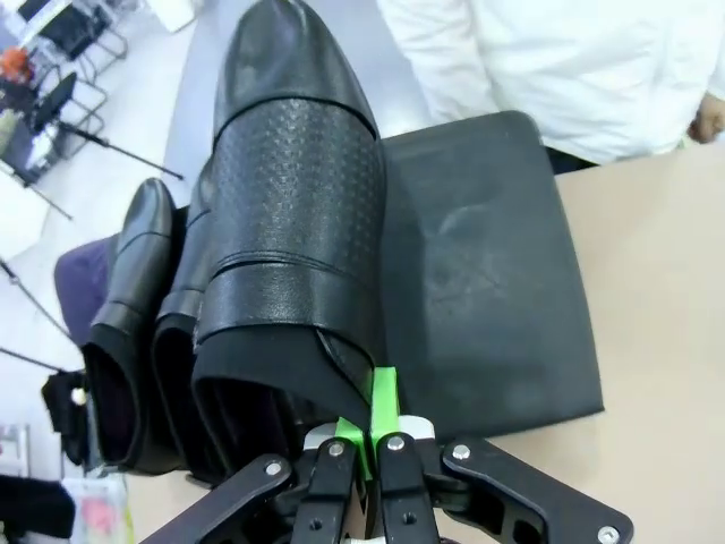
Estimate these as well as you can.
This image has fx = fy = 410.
How far does the spot at (x=263, y=479) lie from the point of view of this shot? Tell me briefly.

95mm.

Estimate the distance between the camera and the black shoe at pixel (x=289, y=226). Tell me briefly.

About 130mm.

closer to camera: the stand at pixel (x=486, y=294) or the spot at (x=488, y=492)? Tell me briefly.

The spot at (x=488, y=492), I think.

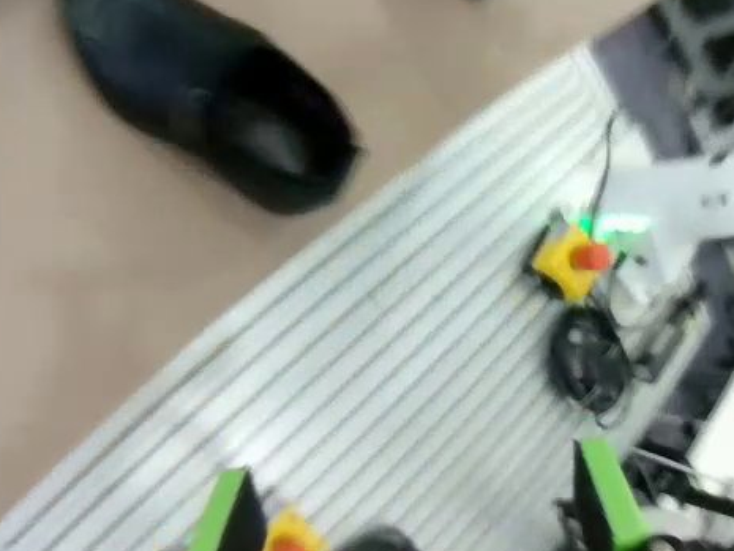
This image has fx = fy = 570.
How far does the yellow emergency-stop box at pixel (x=578, y=262) lie from the point of view of this shot? Tell me briefly.

679mm.

Estimate the distance between the camera and the spot at (x=2, y=406). Tell me briefly.

About 340mm.

closer to camera: the spot at (x=714, y=86) or the spot at (x=589, y=348)? Tell me briefly.

The spot at (x=589, y=348), I think.

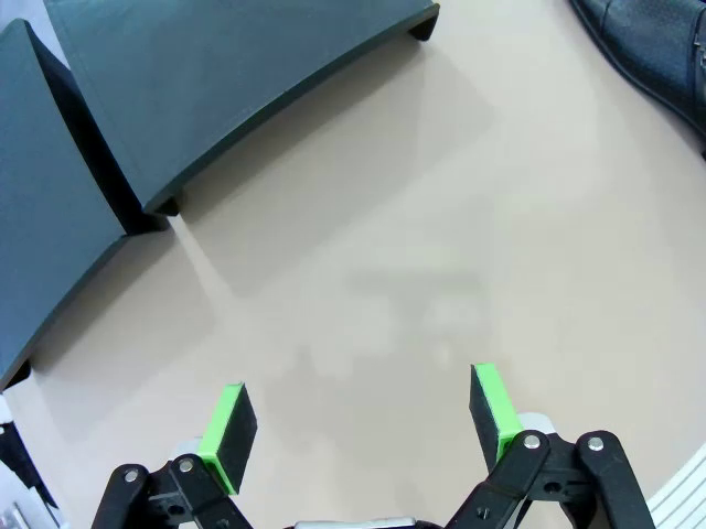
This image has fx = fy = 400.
How far does the stand at pixel (x=221, y=89) lie from the point of view of this shot? Tell me briefly.

202mm.

Estimate the distance between the camera and the spot at (x=221, y=304). Tell me briefly.

About 263mm.

closer to camera: the spot at (x=75, y=322) or the spot at (x=503, y=137)? Tell me briefly.

The spot at (x=503, y=137), I think.

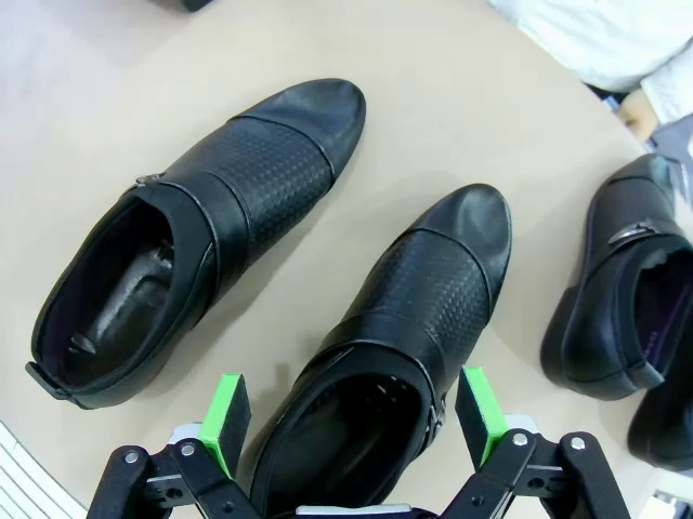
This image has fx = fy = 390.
How far does the black dress shoe at pixel (x=439, y=287) lie from the point of view of this shot? Tell me briefly.

216mm.

Estimate the distance between the camera and the spot at (x=56, y=291). Tell me briefly.

About 160mm.

closer to camera: the spot at (x=113, y=363) or the spot at (x=25, y=414)? Tell me briefly.

The spot at (x=113, y=363), I think.

